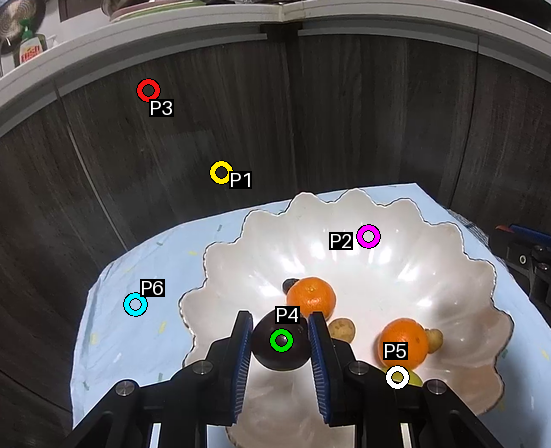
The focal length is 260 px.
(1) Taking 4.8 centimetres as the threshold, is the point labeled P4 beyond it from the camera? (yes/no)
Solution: Yes
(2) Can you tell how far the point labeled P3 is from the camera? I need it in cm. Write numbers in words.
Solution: Thirty-three centimetres
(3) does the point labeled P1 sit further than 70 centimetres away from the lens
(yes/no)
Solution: No
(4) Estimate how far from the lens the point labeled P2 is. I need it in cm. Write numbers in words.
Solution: Twenty-nine centimetres
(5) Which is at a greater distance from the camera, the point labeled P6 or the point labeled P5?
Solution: The point labeled P6
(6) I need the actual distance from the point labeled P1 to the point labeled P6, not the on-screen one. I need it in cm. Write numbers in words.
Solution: Thirty-one centimetres
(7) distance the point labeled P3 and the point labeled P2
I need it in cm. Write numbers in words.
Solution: Thirty-eight centimetres
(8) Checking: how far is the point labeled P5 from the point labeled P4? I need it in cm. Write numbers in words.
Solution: Eleven centimetres
